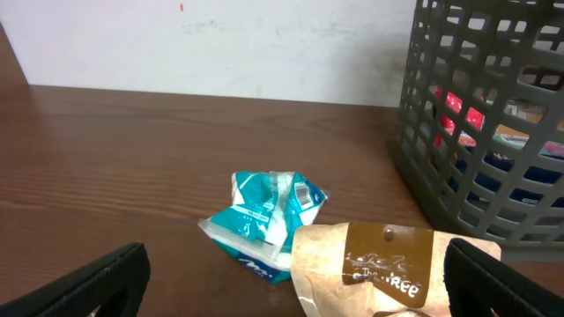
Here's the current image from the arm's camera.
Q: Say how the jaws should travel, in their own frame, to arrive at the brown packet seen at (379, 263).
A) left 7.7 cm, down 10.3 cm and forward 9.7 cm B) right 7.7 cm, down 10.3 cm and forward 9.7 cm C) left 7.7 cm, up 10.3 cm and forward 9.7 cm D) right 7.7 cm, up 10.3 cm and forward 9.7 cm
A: B
